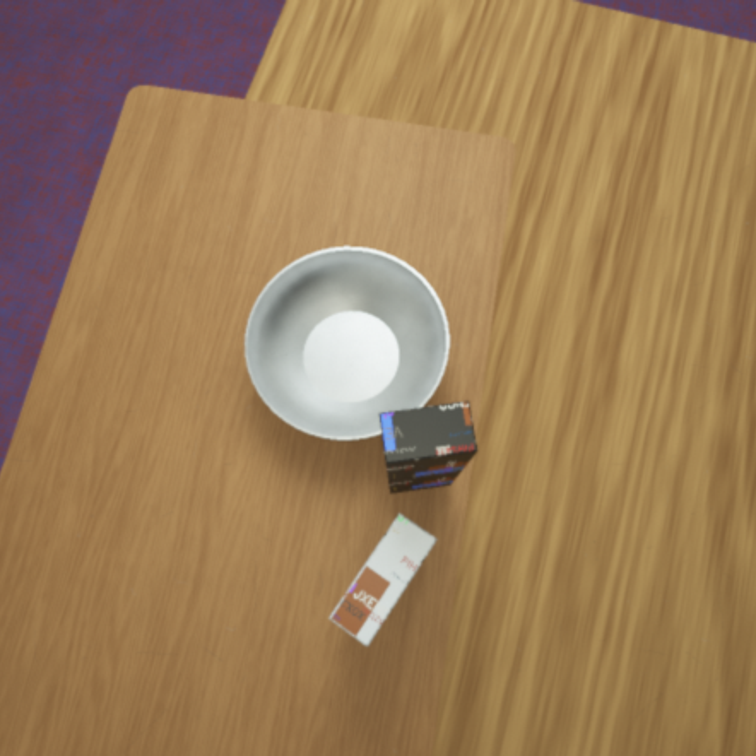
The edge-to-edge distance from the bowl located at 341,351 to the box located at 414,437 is 0.011 m.
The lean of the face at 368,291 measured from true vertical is 57 deg.
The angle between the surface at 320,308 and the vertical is 62 deg.
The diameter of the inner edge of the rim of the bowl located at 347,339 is 0.129 m.
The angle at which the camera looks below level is 73 deg.
